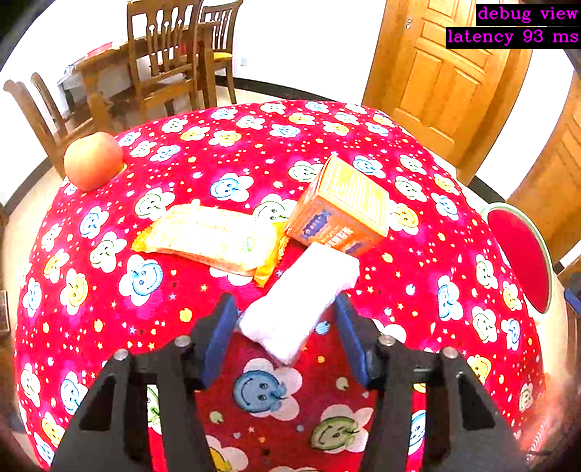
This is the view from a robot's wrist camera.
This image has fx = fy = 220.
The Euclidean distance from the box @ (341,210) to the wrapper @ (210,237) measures 7.8 cm.
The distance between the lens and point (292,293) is 10.9 cm.
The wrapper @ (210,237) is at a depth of 13.1 cm.
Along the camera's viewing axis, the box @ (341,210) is 11.1 cm out.
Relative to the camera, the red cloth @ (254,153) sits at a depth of 21.7 cm.
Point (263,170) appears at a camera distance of 20.1 cm.
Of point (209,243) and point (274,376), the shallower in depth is point (274,376).
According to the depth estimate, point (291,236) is 14.1 cm from the camera.
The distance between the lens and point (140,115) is 76.4 cm.
